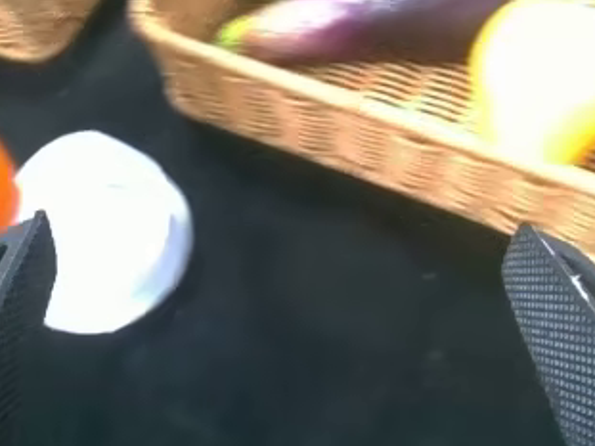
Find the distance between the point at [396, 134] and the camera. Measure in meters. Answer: Roughly 0.289 meters.
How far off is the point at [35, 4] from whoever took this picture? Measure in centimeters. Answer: About 37.9 centimeters from the camera.
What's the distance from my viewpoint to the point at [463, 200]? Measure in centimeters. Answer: 31.2 centimeters, roughly.
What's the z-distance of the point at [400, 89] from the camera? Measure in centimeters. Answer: Its depth is about 35.8 centimeters.
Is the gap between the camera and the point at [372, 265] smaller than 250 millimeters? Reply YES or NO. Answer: NO
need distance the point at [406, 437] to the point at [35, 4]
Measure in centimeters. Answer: ~32.9 centimeters
